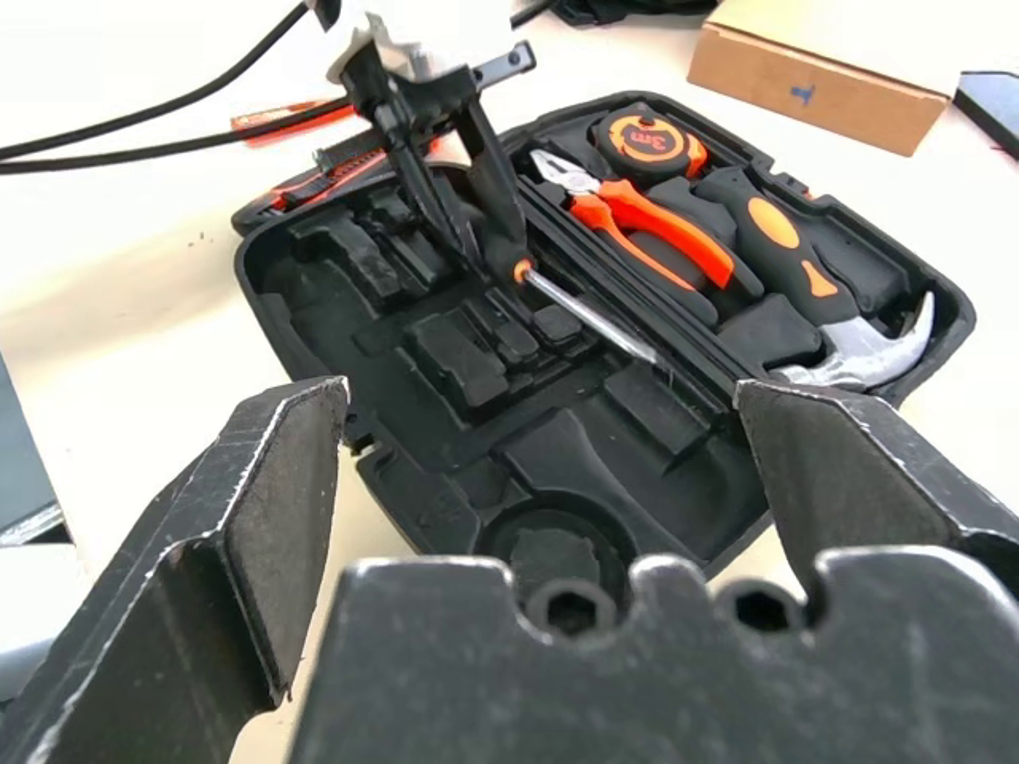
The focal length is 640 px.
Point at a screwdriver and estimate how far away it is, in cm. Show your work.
Pixel: (526, 274)
Endpoints: (516, 267), (660, 367)
Size in the image = sqrt((660 - 516)^2 + (367 - 267)^2) = 175 px
Actual size ≈ 7.9 cm
Depth = focal length * actual size / size in the image = 640 * 7.9 / 175 = 28.9 cm
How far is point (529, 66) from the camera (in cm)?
27.4
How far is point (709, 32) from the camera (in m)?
0.450
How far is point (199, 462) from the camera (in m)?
0.068
